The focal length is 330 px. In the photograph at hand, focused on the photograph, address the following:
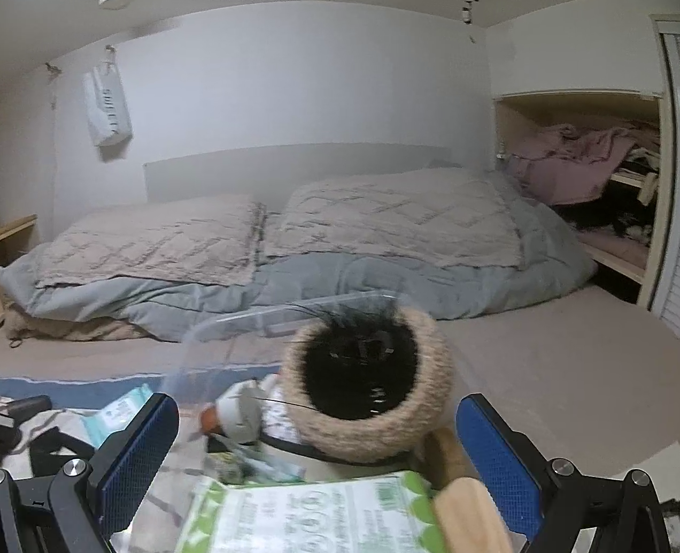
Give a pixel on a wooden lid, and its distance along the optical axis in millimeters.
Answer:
[469,533], 146 millimeters

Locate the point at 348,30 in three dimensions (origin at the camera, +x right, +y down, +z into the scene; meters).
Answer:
(0.048, -0.910, 0.969)

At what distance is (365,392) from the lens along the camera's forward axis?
237 mm

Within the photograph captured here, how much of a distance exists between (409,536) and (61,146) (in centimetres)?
147.8

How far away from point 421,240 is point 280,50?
0.828 meters

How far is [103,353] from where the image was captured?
62.3 cm

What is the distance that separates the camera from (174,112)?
950mm

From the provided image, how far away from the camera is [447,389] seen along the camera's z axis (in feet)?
0.711

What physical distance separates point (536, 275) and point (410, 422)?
74.1 cm

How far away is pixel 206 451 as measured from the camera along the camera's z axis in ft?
0.835

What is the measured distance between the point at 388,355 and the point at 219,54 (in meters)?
1.162

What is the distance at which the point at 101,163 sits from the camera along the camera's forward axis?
3.074 feet

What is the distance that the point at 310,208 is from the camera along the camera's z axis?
85.2 cm

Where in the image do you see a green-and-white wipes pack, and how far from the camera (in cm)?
(317, 549), 13.1 cm

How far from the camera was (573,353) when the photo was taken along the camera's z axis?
0.554 meters

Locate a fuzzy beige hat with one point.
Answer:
(370, 388)

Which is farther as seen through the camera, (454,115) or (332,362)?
(454,115)

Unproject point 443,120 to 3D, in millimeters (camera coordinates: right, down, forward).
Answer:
(417, -621, 1163)

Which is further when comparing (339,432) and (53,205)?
(53,205)

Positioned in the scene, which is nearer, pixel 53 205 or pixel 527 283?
pixel 527 283
